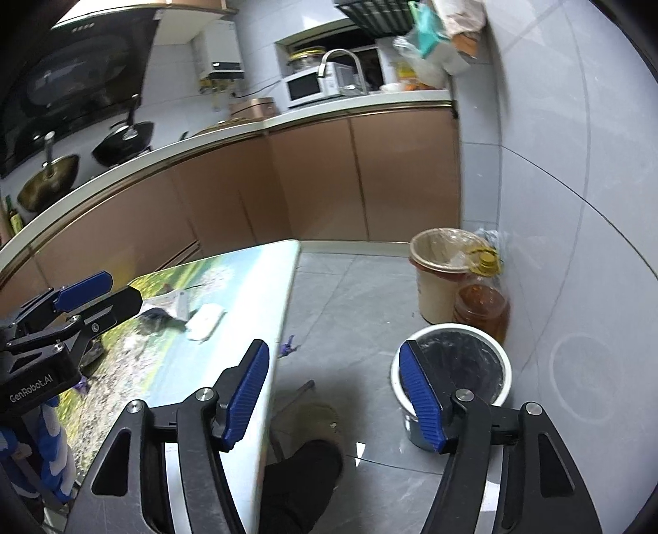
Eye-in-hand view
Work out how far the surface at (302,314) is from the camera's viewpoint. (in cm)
105.8 cm

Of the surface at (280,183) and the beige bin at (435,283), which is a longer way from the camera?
The surface at (280,183)

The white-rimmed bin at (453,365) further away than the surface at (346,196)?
No

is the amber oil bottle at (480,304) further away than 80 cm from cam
No

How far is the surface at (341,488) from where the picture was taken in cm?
47.1 cm

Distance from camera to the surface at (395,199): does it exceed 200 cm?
No

